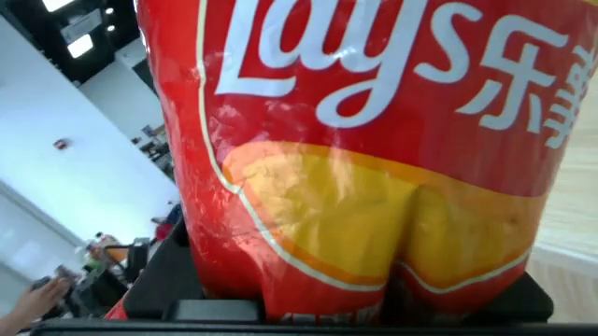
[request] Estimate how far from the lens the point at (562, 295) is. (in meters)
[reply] about 0.233 meters
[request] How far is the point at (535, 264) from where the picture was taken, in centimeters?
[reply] about 22.8 centimeters
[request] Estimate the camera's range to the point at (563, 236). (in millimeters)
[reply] about 201 millimeters
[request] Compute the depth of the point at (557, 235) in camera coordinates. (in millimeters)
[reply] about 204 millimeters
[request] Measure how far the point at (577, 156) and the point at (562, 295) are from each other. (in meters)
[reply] about 0.107 meters
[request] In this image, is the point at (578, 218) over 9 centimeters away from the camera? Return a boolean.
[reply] true
